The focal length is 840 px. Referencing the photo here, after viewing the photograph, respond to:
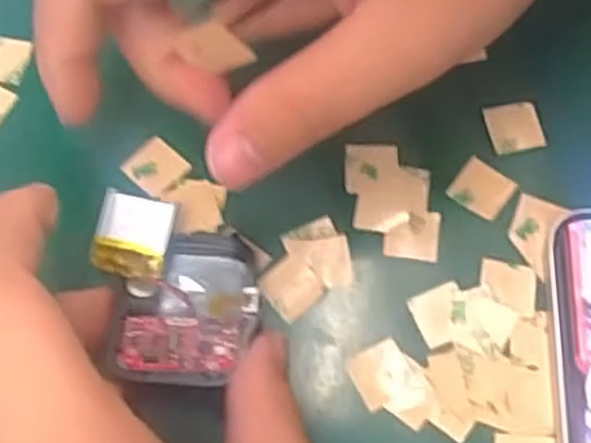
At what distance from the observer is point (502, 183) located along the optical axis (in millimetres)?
244

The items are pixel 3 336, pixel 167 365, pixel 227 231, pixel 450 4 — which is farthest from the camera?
pixel 227 231

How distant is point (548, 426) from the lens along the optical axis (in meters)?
0.217

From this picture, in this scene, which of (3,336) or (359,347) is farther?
(359,347)

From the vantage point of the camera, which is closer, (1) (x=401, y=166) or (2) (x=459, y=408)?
(2) (x=459, y=408)

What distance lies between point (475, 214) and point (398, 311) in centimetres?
3.7

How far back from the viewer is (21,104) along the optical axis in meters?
0.256

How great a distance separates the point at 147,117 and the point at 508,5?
11.6 centimetres

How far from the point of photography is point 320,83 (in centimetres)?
19.0

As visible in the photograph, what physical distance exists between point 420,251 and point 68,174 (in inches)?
4.36

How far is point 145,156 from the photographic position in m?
0.249

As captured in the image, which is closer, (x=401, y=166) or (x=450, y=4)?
(x=450, y=4)

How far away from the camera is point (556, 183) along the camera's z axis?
0.797 feet

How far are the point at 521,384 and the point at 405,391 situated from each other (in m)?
0.031

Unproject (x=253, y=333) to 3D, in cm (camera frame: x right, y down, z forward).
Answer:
(-1.1, 2.9, 21.6)

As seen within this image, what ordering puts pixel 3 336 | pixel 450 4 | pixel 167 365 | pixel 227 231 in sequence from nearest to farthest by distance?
pixel 3 336
pixel 450 4
pixel 167 365
pixel 227 231

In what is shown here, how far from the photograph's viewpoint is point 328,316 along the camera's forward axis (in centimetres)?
23.0

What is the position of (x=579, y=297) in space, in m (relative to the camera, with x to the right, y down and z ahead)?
(0.076, 0.020, 0.224)

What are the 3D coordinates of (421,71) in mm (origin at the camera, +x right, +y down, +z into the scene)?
(29, -34, 191)

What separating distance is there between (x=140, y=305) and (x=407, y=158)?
0.088m

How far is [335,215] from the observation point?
242 mm

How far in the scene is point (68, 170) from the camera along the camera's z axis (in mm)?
259

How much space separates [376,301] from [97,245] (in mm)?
77
